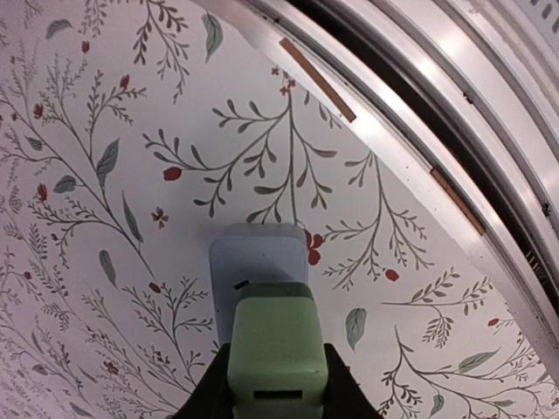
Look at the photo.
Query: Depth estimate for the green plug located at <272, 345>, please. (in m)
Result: about 0.072 metres
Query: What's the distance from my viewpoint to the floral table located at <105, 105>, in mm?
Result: about 147 millimetres
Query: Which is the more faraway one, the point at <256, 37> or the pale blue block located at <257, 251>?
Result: the point at <256, 37>
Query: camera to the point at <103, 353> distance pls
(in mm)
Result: about 184 millimetres
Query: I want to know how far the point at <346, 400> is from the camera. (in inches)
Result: about 2.4 inches
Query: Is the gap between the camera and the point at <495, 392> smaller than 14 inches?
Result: yes
